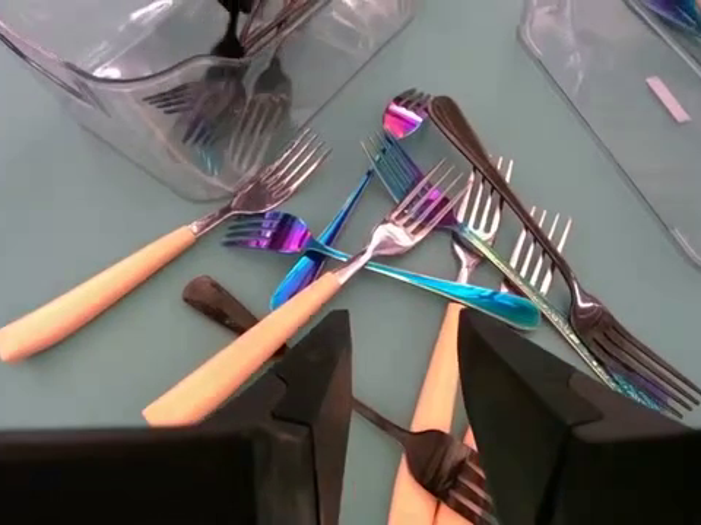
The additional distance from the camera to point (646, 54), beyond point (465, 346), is 22.5 cm.
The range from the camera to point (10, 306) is 25.5 cm.
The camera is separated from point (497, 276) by 25.6 cm.
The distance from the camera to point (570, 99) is 30.8 cm.
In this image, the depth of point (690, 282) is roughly 25.3 cm.
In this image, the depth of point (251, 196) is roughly 27.9 cm.
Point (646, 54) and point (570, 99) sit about 7.2 cm from each other.
